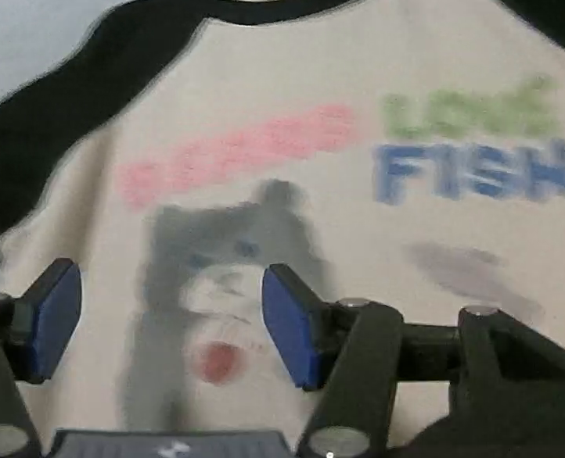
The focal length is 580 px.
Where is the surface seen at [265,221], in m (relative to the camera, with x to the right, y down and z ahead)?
(-0.007, -0.003, 0.229)

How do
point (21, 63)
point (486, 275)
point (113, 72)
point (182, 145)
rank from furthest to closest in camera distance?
point (21, 63) > point (113, 72) > point (182, 145) > point (486, 275)

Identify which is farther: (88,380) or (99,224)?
(99,224)

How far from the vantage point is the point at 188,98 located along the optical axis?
0.937 ft

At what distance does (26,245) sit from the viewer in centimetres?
25.4

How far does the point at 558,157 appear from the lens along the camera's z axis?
205 millimetres

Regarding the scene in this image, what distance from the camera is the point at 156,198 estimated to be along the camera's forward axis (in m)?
0.252

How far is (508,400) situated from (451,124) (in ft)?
0.581

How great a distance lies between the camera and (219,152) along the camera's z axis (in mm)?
258

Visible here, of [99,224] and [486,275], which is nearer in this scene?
[486,275]

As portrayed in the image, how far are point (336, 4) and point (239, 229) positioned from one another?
14.2cm

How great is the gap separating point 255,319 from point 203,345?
0.021m

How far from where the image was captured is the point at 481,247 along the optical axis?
195 mm

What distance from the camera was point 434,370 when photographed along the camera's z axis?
94mm

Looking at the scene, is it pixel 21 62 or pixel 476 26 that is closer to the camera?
pixel 476 26

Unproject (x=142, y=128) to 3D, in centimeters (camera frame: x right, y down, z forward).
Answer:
(-6.9, -5.0, 28.2)

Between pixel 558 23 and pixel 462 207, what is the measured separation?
0.109m

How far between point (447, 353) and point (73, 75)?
0.946ft

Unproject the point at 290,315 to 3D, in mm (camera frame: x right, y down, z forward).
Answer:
(2, 17, 113)

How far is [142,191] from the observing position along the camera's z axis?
25.7 cm

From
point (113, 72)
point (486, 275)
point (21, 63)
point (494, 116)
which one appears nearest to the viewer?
point (486, 275)

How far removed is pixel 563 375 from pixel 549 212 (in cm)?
13.1

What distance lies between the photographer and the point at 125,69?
0.308m
